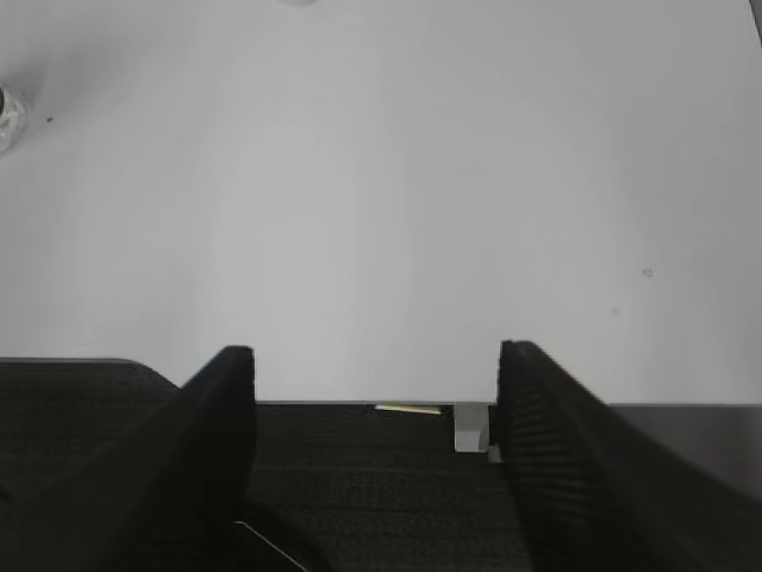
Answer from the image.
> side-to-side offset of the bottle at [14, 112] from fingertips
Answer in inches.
left by 9.0
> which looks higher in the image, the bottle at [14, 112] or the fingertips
the bottle at [14, 112]
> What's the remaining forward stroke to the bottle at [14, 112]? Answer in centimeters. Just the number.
29.4
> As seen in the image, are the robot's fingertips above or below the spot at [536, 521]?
above
